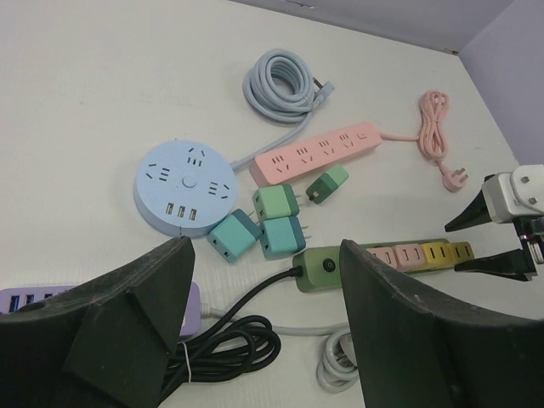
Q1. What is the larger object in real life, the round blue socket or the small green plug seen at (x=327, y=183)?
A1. The round blue socket.

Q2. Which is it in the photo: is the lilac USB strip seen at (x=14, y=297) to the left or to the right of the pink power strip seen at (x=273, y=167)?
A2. Left.

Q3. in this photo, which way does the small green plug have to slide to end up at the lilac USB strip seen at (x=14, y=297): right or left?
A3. Left.

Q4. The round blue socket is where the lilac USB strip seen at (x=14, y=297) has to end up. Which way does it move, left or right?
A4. Right.

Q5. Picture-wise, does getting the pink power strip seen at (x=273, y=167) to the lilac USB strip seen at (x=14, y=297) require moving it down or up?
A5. Down.

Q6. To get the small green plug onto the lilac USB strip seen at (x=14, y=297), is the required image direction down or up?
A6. Down.

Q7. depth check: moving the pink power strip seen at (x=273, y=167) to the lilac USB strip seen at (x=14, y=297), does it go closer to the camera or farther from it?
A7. Closer.

